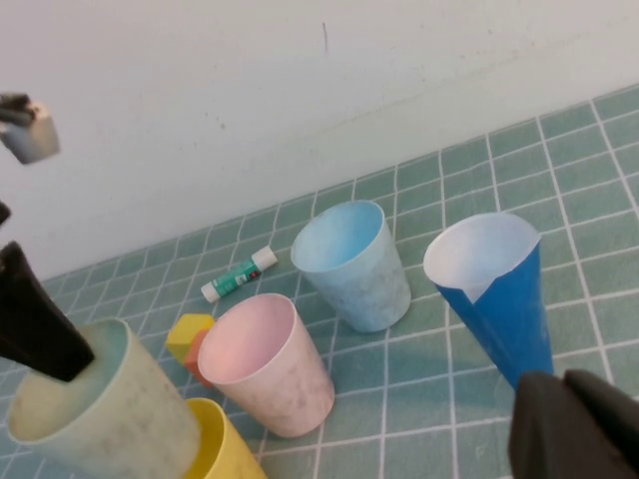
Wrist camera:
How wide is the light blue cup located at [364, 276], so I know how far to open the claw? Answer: 6.8 centimetres
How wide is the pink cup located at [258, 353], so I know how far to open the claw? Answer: 7.1 centimetres
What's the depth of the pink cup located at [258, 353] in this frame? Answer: 47.3 centimetres
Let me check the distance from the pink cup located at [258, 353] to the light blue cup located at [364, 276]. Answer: 10.6 centimetres
